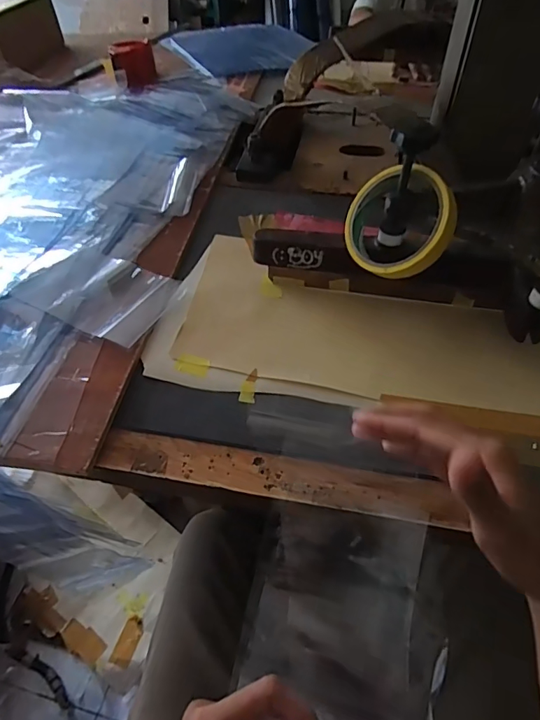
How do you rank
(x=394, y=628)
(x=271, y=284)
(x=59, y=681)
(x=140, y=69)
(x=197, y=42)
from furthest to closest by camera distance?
(x=197, y=42) → (x=59, y=681) → (x=140, y=69) → (x=271, y=284) → (x=394, y=628)

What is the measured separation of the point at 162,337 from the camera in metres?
0.419

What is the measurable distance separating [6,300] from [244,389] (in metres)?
0.238

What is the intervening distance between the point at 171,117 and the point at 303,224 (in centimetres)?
32.3

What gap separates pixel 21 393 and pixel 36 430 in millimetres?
43

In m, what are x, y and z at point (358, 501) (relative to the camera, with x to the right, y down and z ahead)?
(0.064, 0.102, 0.323)

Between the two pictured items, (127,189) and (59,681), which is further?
(59,681)

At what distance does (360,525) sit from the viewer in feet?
1.044

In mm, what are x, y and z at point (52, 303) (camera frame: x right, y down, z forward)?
(-206, -54, 426)

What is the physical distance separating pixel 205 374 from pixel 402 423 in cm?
18.6

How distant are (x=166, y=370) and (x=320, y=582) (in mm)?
210

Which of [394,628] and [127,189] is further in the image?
[127,189]

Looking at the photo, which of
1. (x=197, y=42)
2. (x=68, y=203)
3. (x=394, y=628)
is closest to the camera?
(x=394, y=628)

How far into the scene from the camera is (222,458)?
0.347m

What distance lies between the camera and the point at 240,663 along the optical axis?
271 millimetres

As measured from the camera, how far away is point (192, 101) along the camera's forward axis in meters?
0.744

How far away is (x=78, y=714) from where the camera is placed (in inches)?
36.46

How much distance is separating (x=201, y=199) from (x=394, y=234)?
0.285 meters

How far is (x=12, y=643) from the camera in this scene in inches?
39.48

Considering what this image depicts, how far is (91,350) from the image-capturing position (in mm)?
407

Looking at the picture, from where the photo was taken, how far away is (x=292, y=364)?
1.344 ft

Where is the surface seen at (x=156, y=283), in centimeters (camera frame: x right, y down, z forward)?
(-11.8, -8.0, 46.7)

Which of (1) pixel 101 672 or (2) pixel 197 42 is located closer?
(1) pixel 101 672
